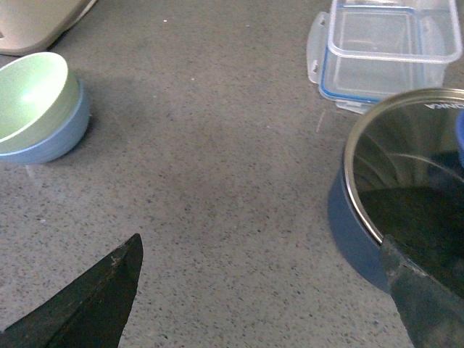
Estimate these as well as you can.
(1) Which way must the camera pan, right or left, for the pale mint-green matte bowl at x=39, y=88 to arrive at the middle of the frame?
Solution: Left
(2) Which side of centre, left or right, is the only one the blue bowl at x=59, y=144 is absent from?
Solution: Right
